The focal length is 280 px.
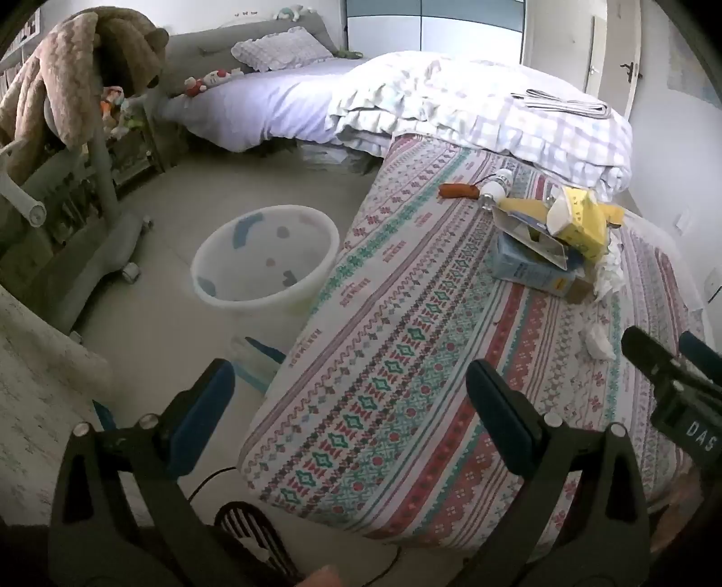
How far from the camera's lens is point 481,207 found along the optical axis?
1.122 feet

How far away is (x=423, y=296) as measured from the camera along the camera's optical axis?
251mm

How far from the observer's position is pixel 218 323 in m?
0.601

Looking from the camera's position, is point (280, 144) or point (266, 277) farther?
point (280, 144)

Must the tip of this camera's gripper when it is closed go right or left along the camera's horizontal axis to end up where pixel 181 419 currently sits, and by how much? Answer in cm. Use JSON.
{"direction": "left", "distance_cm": 4.9}

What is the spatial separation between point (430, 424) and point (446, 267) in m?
0.158

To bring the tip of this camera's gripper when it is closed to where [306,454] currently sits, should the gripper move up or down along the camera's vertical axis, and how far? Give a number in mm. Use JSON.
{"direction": "down", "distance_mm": 81}

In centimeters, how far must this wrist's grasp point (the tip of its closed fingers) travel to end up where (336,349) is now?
8.8

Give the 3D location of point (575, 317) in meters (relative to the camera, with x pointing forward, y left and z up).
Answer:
(0.225, -0.242, -0.035)

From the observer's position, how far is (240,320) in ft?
0.880

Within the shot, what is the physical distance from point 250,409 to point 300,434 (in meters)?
0.361

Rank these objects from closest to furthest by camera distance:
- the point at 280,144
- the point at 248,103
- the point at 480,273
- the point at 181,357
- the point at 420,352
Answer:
the point at 420,352
the point at 480,273
the point at 181,357
the point at 248,103
the point at 280,144

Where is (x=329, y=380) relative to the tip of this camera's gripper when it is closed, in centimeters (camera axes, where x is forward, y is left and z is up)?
(6.8, 1.5, -3.7)

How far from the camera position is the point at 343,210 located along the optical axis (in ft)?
2.866

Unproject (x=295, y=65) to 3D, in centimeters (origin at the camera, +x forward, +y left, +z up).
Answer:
(125.0, 32.7, 129.8)

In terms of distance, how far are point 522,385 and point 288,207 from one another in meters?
0.349

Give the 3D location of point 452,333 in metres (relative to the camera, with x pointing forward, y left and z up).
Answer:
(0.222, -0.087, -0.042)

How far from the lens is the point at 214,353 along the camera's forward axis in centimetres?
54.8

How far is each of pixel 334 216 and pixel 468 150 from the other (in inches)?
19.02

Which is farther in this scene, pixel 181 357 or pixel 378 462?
pixel 181 357

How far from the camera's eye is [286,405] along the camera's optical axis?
187mm

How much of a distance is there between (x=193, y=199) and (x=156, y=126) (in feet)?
2.452

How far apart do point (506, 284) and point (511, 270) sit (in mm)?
18

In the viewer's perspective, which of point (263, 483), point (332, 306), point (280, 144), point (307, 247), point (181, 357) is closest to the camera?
point (263, 483)

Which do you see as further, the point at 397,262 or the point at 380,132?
the point at 380,132

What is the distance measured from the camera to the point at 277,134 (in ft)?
2.652

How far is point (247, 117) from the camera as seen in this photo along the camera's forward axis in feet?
2.734
